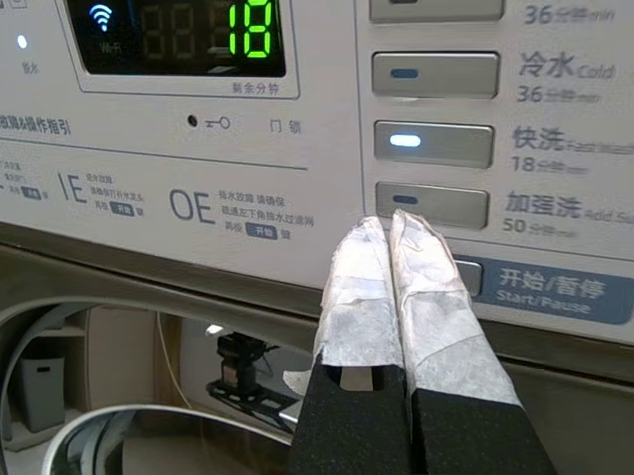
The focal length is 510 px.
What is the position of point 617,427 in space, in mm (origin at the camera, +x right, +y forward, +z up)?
(88, 140, -56)

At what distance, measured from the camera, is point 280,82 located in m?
0.138

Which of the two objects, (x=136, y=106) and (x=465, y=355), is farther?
(x=136, y=106)

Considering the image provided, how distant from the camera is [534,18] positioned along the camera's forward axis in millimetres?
104

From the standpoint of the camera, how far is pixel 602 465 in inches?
5.82

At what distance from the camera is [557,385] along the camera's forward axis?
143 mm

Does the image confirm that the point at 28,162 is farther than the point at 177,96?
Yes

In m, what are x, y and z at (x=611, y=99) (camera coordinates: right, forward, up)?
(0.062, 0.104, 0.029)

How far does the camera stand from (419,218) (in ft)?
0.440

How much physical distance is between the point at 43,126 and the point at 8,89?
18 millimetres

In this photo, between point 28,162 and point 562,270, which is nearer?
point 562,270

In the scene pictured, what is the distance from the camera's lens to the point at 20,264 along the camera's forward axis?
0.798 ft

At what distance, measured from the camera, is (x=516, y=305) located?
13.7 cm

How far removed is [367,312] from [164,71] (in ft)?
0.340

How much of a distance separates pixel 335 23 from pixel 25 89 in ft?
0.405

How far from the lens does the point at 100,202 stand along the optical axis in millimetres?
194

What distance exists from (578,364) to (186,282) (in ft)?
0.445

